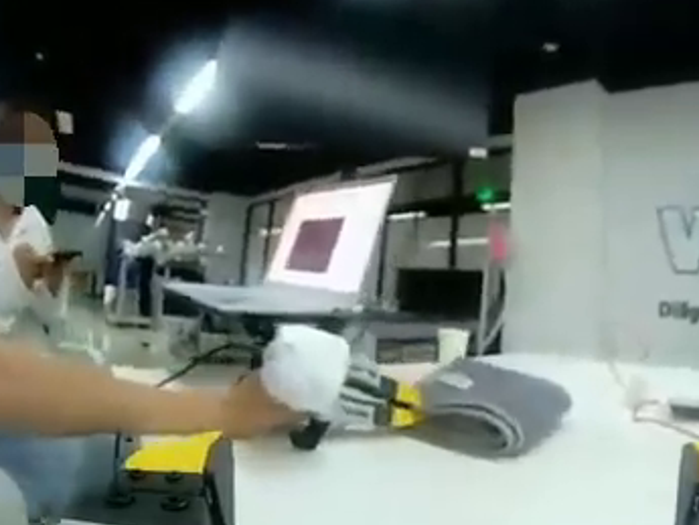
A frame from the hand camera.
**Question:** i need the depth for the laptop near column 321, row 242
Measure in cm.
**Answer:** That's 84.9 centimeters.

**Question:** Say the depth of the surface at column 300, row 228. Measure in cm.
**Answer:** It's roughly 93.5 centimeters from the lens.

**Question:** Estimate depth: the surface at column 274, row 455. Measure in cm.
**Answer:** Around 37.2 centimeters.

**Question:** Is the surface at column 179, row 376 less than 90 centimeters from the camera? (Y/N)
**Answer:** Y.

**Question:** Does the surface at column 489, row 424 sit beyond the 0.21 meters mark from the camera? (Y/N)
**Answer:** Y.

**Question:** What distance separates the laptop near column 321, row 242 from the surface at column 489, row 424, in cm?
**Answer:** About 52.2 centimeters, straight-line.

